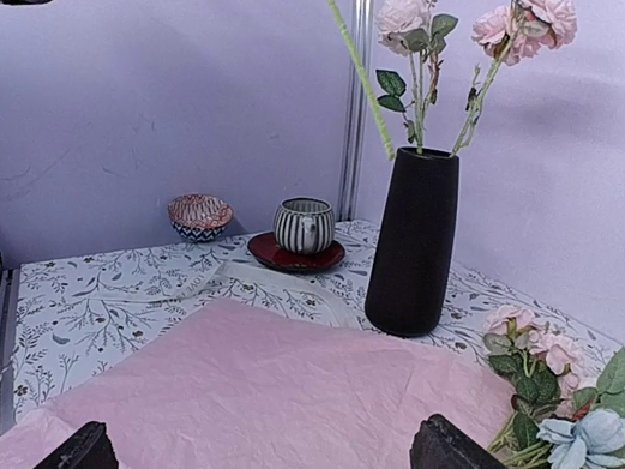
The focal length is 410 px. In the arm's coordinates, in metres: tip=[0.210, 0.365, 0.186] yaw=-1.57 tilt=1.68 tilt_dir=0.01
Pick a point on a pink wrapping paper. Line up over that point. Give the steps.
Pink wrapping paper: at (254, 416)
Spot straight below the gripper: below the picture
Error right in the picture: about 0.001 m
Error up in the picture: about 0.191 m
Picture right, in the arm's axes = (cos(yaw), sin(yaw)) = (cos(-1.57), sin(-1.57)) = (0.001, -1.000)
Picture up, in the arm's axes = (-sin(yaw), cos(yaw)) = (1.000, 0.001)
Move = error right * picture right + error up * picture up = 0.001 * (0.001, -1.000) + 0.191 * (1.000, 0.001) = (0.191, -0.001) m
Goal = tip + move = (0.210, 0.365) + (0.191, -0.001) = (0.401, 0.364) m
Length of the move = sqrt(0.191^2 + (-0.001)^2) = 0.191 m
Lined up already (within 0.02 m)? 0.191 >= 0.02, so no
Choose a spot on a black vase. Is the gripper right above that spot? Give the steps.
Black vase: at (413, 262)
Spot straight below the gripper: below the picture
Error right in the picture: about 0.170 m
Error up in the picture: about 0.319 m
Picture right, in the arm's axes = (cos(yaw), sin(yaw)) = (cos(-1.57), sin(-1.57)) = (0.001, -1.000)
Picture up, in the arm's axes = (-sin(yaw), cos(yaw)) = (1.000, 0.001)
Move = error right * picture right + error up * picture up = 0.170 * (0.001, -1.000) + 0.319 * (1.000, 0.001) = (0.319, -0.170) m
Goal = tip + move = (0.210, 0.365) + (0.319, -0.170) = (0.529, 0.195) m
Length of the move = sqrt(0.319^2 + (-0.170)^2) = 0.361 m
Lined up (within 0.02 m)? 0.361 >= 0.02, so no
